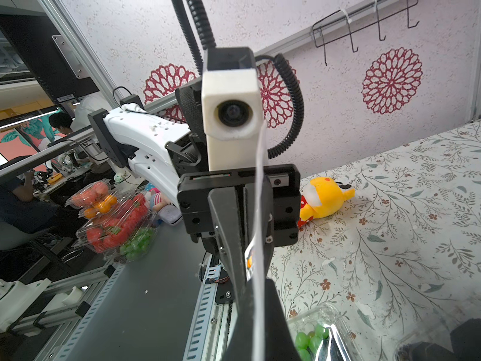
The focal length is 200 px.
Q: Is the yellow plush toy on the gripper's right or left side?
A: Right
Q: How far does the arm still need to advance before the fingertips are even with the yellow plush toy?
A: 33cm
